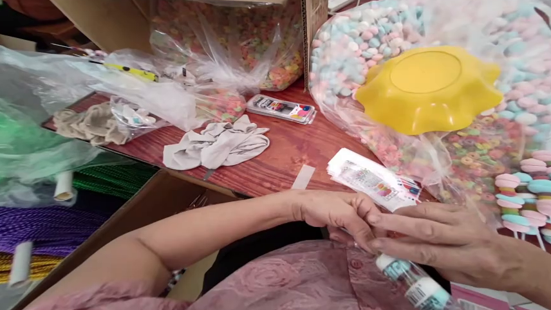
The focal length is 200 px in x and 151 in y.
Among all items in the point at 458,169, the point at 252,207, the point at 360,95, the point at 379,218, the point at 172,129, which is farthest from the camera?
the point at 172,129

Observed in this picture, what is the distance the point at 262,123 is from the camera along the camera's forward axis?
0.456 m

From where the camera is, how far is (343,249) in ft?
0.940

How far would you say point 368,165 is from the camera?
1.188 ft

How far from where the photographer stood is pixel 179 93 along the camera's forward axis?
0.331 m

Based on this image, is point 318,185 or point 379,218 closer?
point 379,218

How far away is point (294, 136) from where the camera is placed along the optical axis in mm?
424

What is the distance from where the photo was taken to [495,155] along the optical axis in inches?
11.37

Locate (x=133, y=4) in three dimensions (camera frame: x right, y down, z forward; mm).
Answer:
(-319, -453, 472)

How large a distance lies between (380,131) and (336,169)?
0.434ft

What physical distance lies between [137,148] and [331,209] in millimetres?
442

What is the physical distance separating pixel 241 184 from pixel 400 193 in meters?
0.283

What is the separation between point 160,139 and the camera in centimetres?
47.7

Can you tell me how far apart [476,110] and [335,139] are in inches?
10.16

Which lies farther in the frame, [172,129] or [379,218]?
[172,129]

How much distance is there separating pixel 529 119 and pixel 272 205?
480 millimetres

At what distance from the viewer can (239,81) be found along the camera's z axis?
439mm

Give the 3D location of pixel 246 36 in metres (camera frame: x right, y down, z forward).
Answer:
(-0.071, -0.389, 0.483)

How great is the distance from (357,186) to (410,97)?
9.05 inches

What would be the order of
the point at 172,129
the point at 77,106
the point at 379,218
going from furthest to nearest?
1. the point at 77,106
2. the point at 172,129
3. the point at 379,218

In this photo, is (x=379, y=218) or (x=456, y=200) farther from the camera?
(x=456, y=200)

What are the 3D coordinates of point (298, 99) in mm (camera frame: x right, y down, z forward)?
(58, -181, 478)

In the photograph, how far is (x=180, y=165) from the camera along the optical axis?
421 millimetres
